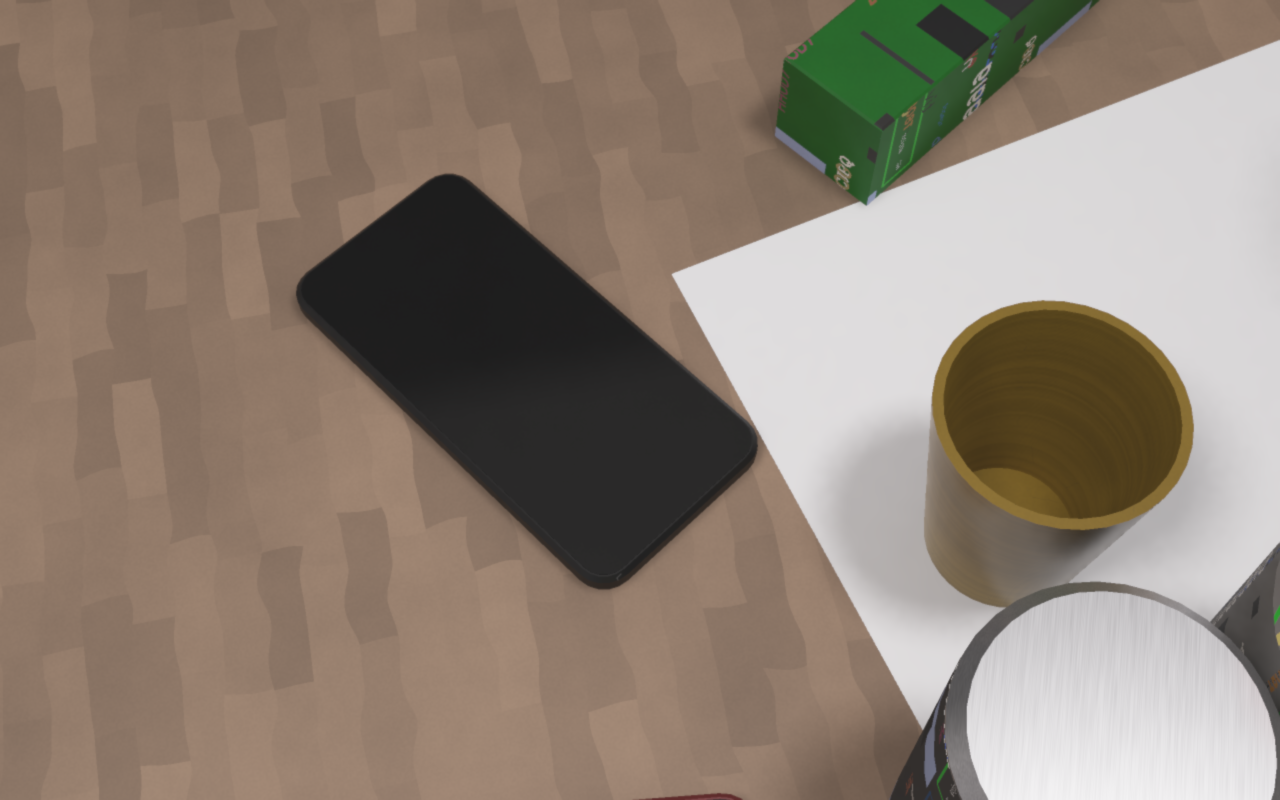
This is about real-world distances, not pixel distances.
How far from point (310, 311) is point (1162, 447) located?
265mm

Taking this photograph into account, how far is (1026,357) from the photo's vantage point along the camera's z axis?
0.448 m

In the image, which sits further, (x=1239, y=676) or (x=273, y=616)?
(x=273, y=616)

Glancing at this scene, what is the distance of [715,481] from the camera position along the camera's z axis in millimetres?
487

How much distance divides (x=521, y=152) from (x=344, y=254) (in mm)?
74

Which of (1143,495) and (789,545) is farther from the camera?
(789,545)

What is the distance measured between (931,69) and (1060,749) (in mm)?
253

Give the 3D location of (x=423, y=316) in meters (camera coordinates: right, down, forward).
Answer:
(-0.070, -0.027, 0.515)

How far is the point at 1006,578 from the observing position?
449 millimetres

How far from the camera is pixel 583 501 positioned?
484 millimetres

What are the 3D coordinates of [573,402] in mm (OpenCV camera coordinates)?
(-21, 1, 500)

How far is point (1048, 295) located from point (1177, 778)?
0.221m

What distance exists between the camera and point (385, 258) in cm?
52.6

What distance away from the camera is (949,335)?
0.521 metres

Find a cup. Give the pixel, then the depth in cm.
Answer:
[1047, 446], 47.8 cm

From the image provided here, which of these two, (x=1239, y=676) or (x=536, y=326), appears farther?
(x=536, y=326)

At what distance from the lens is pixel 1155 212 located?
1.784 ft

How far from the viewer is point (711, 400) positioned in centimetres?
50.1
